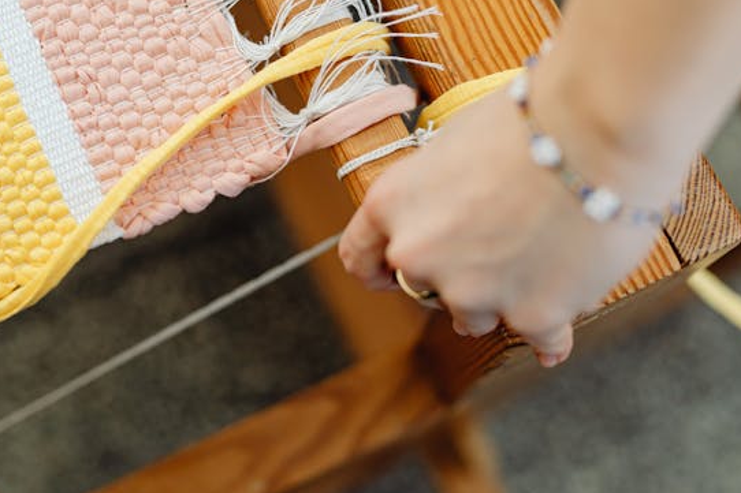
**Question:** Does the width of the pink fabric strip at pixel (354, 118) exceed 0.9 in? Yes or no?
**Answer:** No

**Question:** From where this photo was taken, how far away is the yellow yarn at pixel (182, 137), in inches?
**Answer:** 22.7 in

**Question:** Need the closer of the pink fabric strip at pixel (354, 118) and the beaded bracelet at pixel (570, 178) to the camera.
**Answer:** The beaded bracelet

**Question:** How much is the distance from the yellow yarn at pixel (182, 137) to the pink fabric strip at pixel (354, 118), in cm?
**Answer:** 6.8 cm

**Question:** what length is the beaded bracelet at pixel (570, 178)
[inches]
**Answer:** 2.5 in

